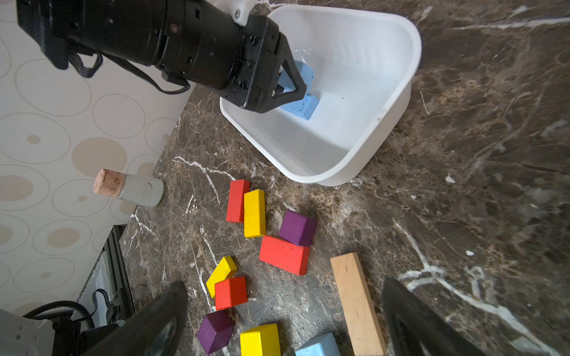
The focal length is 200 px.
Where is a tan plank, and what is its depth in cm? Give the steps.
Pixel: (365, 331)
Edge pixels: (343, 310), (372, 302)
Size in pixels = √((372 - 343)² + (310 - 302)²) = 30 px
Real size ≈ 2.7 cm
Distance from the camera = focal length × real size / size in pixels = 200 × 2.7 / 30 = 18.0 cm
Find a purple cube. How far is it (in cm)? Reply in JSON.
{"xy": [216, 329], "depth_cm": 24.5}
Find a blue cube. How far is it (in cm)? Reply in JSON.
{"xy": [317, 343], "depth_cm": 17.5}
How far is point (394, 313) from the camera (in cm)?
8.4
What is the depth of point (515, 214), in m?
0.149
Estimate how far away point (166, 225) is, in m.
0.426
